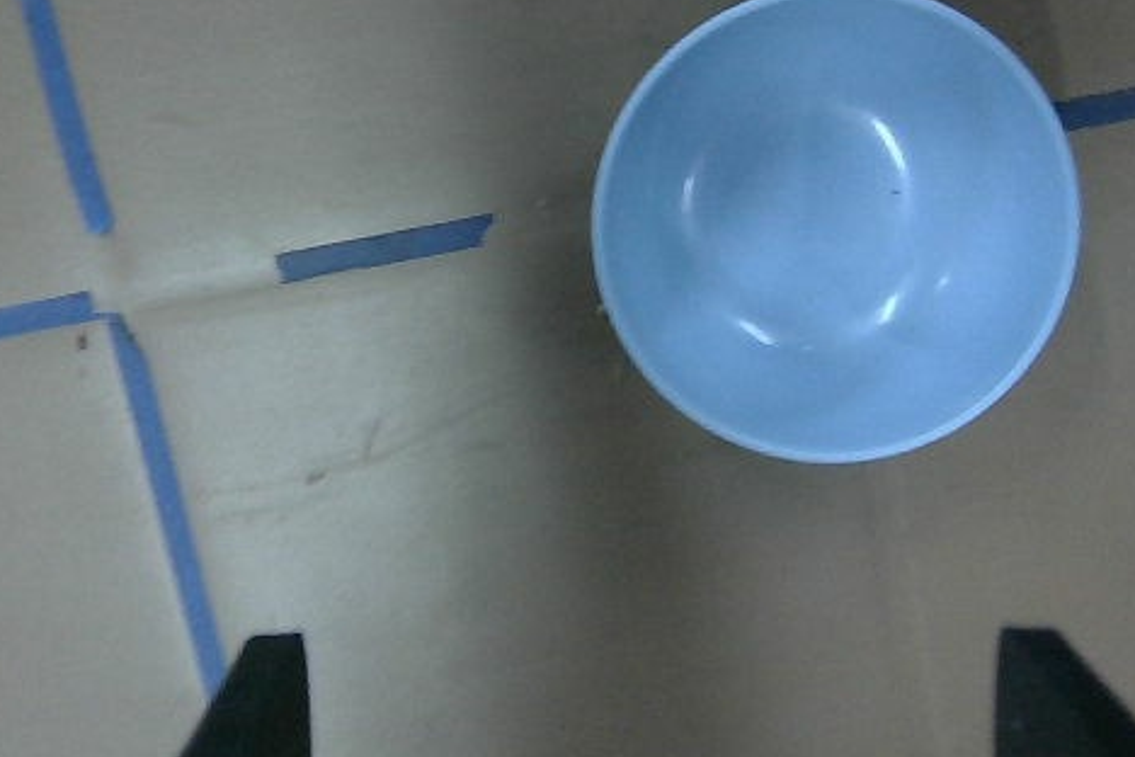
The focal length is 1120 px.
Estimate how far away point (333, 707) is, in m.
0.40
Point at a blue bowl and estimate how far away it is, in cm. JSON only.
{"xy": [837, 222], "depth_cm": 36.3}
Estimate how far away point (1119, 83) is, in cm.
36.3
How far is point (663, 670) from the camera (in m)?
0.39
